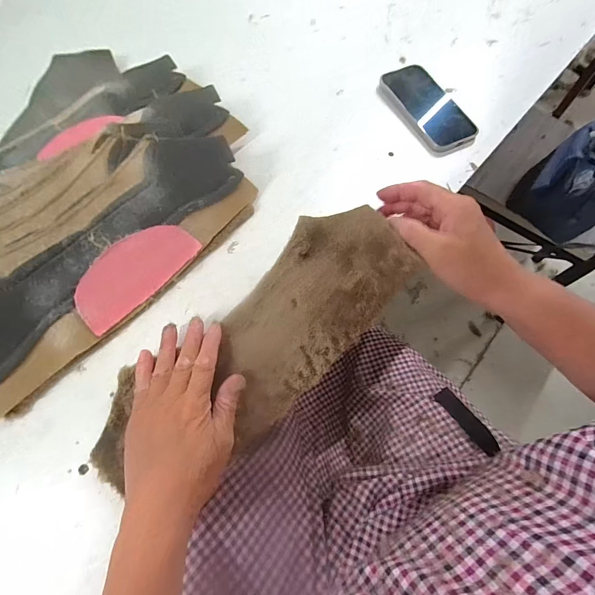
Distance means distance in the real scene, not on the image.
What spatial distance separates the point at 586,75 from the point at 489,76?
124.4 cm

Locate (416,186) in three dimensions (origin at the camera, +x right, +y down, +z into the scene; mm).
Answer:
(111, -103, 297)

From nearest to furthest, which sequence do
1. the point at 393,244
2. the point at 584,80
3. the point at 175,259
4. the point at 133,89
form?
1. the point at 393,244
2. the point at 175,259
3. the point at 133,89
4. the point at 584,80

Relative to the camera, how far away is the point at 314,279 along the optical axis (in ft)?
1.058

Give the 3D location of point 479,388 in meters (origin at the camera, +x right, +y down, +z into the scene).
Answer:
(0.573, 0.286, 1.002)

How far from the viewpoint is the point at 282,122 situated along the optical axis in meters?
0.445

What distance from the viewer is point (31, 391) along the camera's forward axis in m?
0.296

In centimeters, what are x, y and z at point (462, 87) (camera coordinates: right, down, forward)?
(24.8, -31.6, 48.6)

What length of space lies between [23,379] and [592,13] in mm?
1003

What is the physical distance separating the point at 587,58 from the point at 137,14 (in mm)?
1795

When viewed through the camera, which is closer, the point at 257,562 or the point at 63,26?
the point at 257,562

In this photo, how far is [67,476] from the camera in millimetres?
282

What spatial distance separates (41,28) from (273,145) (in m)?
0.466

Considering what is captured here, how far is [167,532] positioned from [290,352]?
0.544 ft

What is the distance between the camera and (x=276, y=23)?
1.778 ft

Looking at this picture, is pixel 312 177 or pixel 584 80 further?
pixel 584 80

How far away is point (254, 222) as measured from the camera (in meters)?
0.385

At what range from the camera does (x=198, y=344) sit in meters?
0.306

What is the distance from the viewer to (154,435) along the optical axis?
0.851ft

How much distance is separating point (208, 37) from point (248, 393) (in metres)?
0.568

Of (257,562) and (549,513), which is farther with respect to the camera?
(257,562)

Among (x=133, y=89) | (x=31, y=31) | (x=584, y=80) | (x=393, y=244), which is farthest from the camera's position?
(x=584, y=80)

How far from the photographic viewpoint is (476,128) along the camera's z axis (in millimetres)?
448
